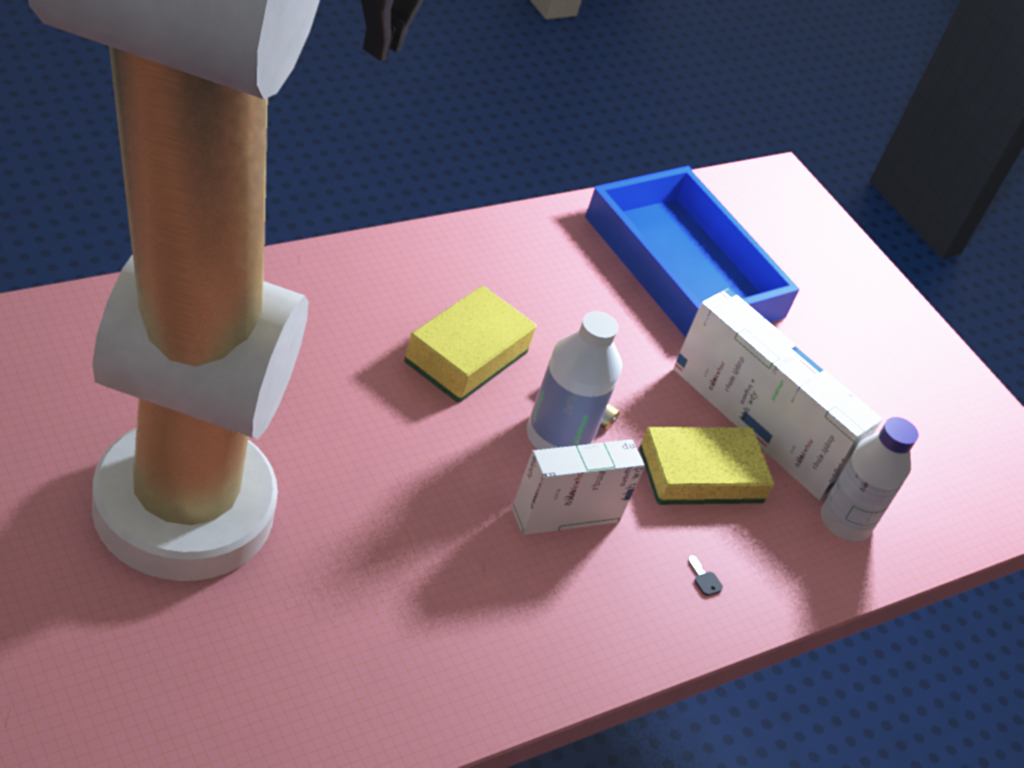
**Which is farther away in this picture, the tray or the sponge seen at x=705, y=466?**
tray

**would the box seen at x=577, y=486 be more than 0.2 feet across**
Yes

